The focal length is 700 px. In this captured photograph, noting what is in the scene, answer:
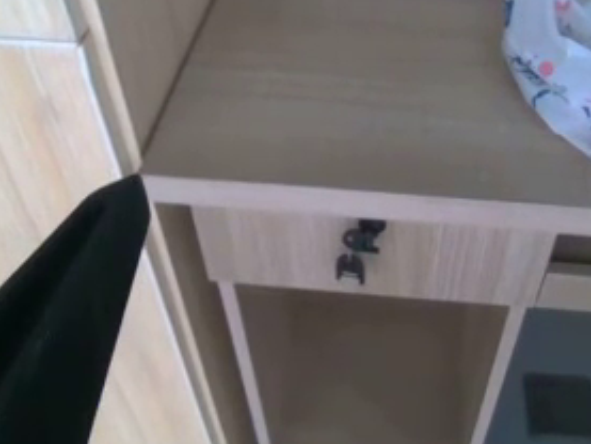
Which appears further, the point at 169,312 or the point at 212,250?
the point at 169,312

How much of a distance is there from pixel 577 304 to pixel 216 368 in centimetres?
39.3

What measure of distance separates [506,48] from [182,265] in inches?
13.26

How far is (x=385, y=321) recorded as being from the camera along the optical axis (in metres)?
1.054

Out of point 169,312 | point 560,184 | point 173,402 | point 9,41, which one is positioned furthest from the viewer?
point 173,402

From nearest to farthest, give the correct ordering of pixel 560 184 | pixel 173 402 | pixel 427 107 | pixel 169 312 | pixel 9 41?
pixel 9 41 < pixel 560 184 < pixel 427 107 < pixel 169 312 < pixel 173 402

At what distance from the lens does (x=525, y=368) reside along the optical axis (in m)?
1.107

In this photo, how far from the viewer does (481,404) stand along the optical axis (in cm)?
77.2

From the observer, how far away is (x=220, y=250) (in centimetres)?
58.9

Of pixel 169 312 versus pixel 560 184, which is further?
pixel 169 312

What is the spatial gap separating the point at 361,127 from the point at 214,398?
0.395 meters

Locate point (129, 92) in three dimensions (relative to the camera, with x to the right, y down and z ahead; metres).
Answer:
(-0.116, -0.091, 0.505)

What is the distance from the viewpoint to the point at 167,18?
56.3 centimetres

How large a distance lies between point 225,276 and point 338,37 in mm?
233

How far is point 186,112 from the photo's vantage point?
568mm

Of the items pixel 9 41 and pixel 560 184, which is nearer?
pixel 9 41

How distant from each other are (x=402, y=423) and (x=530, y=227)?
0.541 m

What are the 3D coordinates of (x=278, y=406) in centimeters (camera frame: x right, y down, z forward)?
(-2.0, 24.4, 92.5)

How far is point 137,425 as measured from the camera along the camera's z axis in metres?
0.835

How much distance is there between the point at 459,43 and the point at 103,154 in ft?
1.035

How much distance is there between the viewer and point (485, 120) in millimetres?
544

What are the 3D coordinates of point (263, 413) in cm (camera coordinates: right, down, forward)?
(-3.6, 22.8, 83.8)

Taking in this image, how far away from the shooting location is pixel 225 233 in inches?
22.54
